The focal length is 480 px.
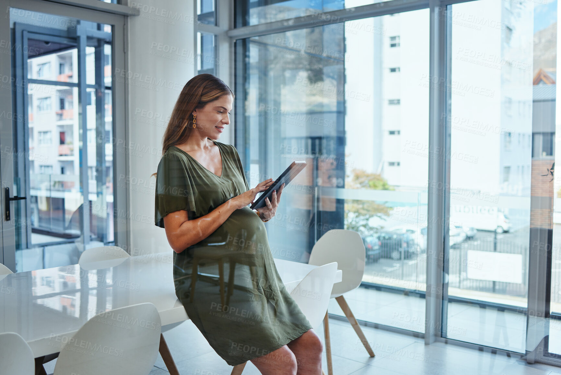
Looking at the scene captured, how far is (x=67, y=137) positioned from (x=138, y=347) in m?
2.46

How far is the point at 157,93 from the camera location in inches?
151

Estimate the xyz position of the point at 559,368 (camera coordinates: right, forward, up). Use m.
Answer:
(1.56, 2.70, -1.01)

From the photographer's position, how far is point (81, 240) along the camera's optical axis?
3.66 meters

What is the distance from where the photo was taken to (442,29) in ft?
10.3

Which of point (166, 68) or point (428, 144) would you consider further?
point (166, 68)

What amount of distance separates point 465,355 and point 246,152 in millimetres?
2382

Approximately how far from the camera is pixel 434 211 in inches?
126

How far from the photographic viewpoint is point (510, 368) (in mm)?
2818

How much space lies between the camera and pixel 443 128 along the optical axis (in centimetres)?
317

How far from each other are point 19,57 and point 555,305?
3.71 m

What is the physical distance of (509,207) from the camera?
295 cm

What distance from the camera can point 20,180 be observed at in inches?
130

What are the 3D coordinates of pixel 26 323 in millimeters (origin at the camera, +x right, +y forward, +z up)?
(-855, 1633, -458)

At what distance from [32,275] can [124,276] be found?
46 cm

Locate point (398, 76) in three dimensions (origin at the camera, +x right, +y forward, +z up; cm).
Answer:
(81, 336, 77)

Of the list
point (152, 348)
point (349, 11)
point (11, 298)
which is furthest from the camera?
point (349, 11)

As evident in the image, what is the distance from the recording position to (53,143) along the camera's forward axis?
3486 millimetres

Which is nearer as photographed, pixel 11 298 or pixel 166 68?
pixel 11 298

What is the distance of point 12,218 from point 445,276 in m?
2.91

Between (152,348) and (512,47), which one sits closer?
(152,348)

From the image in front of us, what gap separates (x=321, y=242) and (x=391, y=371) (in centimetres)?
88

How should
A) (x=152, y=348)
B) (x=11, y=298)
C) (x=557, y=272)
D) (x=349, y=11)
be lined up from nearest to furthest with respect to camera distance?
(x=152, y=348) < (x=11, y=298) < (x=557, y=272) < (x=349, y=11)
